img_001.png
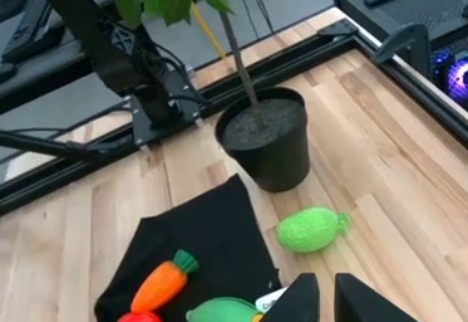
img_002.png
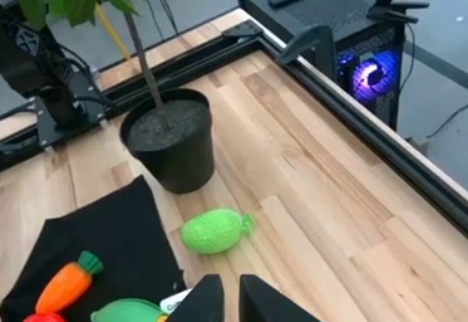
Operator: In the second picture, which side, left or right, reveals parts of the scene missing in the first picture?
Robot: right
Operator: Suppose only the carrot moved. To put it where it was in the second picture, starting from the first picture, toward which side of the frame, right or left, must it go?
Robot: left
